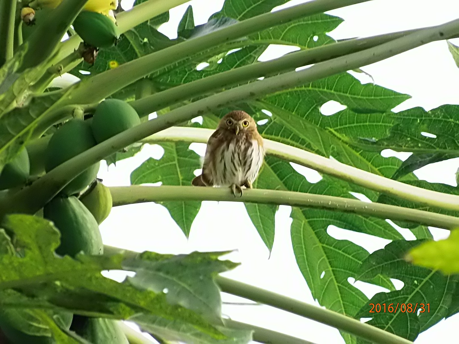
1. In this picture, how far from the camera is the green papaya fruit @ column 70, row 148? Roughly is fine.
About 163 cm.
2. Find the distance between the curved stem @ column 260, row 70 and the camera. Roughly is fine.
About 175 cm.
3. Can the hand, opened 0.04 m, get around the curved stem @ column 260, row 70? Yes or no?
Yes.
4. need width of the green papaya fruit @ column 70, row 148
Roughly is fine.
About 9 cm.
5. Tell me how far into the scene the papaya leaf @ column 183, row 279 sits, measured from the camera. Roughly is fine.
About 131 cm.
